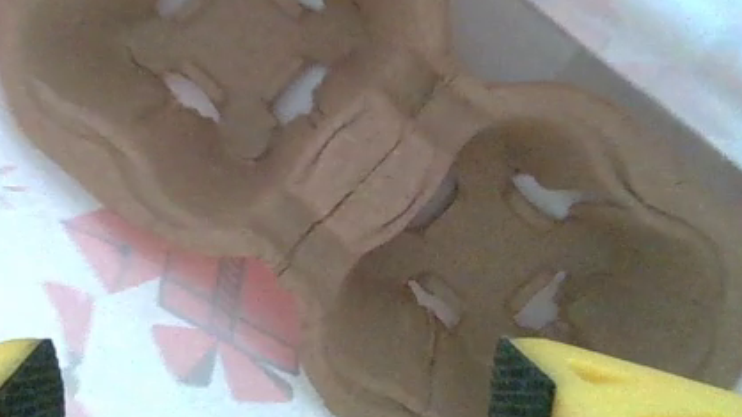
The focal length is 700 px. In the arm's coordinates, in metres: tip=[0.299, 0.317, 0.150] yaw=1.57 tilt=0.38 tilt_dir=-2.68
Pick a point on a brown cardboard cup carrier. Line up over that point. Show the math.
Brown cardboard cup carrier: at (544, 228)
Where the gripper would land: (336, 209)
Error right in the image ≈ 0.061 m
Error up in the image ≈ -0.014 m
Image right, in the arm's axes = (cos(yaw), sin(yaw)) = (cos(1.57), sin(1.57)) = (0.001, 1.000)
Image up, in the arm's axes = (-sin(yaw), cos(yaw)) = (-1.000, 0.001)
Move = error right × image right + error up × image up = 0.061 × (0.001, 1.000) + (-0.014) × (-1.000, 0.001) = (0.014, 0.061) m
Target = tip + move = (0.299, 0.317) + (0.014, 0.061) = (0.313, 0.378) m
Length of the move = √(0.014² + 0.061²) = 0.063 m
Lined up to begin with (within 0.02 m)? 0.063 ≥ 0.02, so no
